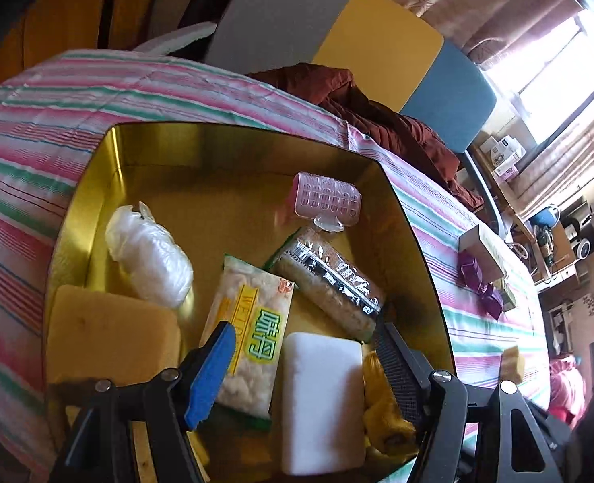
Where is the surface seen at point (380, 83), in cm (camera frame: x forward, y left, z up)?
(72.3, -29.4, 57.8)

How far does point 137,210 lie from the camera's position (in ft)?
0.571

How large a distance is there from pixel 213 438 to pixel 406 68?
3.393 feet

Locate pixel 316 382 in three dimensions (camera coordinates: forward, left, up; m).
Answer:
(0.136, -0.012, -0.087)

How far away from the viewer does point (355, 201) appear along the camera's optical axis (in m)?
0.229

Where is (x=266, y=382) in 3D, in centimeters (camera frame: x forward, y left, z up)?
(12.8, 1.9, -8.3)

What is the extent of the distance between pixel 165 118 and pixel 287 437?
33.3 cm

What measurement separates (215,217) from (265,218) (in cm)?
4.4

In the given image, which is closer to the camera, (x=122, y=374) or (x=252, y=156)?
(x=122, y=374)

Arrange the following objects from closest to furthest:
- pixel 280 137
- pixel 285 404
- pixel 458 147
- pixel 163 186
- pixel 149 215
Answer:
1. pixel 285 404
2. pixel 149 215
3. pixel 163 186
4. pixel 280 137
5. pixel 458 147

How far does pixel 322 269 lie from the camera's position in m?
0.191

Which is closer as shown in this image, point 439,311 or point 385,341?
point 385,341

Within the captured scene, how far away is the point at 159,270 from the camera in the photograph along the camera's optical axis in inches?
5.03

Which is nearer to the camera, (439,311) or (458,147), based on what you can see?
(439,311)

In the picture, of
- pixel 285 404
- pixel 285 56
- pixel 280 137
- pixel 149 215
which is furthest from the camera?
pixel 285 56

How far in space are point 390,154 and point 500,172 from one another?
112.0cm

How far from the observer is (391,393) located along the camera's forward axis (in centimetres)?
12.2

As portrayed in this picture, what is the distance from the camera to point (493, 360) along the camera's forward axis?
270 millimetres

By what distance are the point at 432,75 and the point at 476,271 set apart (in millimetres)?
795

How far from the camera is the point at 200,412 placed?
6.5 cm

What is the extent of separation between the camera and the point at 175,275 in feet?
0.439

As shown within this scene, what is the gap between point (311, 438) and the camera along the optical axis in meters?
0.112

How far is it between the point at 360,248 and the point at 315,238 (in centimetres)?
6.3
